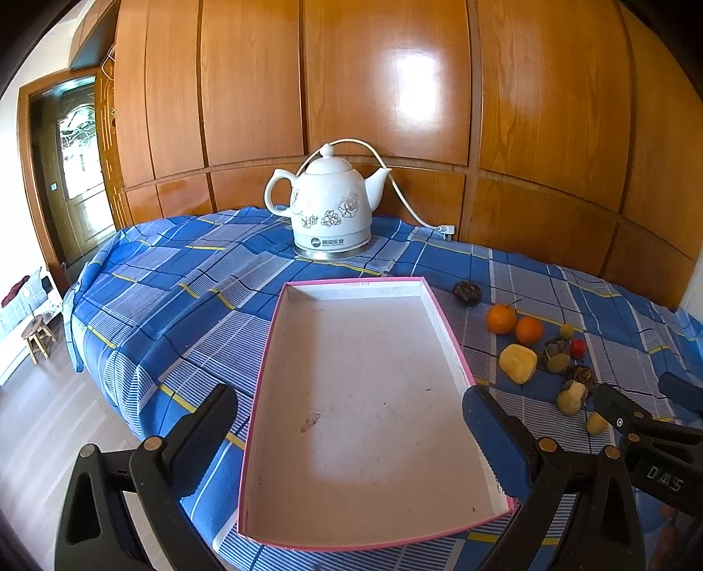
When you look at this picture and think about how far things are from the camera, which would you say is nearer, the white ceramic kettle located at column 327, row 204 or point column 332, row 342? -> Point column 332, row 342.
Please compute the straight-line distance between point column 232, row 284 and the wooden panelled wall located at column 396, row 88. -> Approx. 50.4 cm.
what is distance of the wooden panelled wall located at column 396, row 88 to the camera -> Approx. 42.0 cm.
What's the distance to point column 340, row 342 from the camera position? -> Approx. 30.2 cm.
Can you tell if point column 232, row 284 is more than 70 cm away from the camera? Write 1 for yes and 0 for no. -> 0
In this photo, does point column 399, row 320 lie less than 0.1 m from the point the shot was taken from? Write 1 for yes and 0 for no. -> 0
